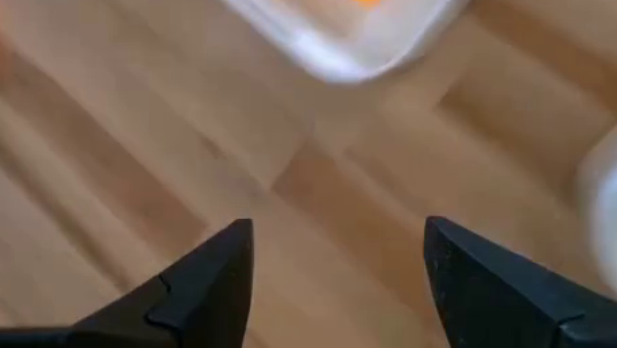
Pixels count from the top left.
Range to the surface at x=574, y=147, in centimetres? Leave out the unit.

20.3

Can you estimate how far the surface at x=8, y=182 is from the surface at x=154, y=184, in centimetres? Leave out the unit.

13.6

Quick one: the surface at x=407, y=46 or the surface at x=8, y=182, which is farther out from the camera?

surface at x=8, y=182

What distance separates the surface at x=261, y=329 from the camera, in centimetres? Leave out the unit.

27.1

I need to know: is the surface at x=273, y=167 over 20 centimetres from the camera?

yes

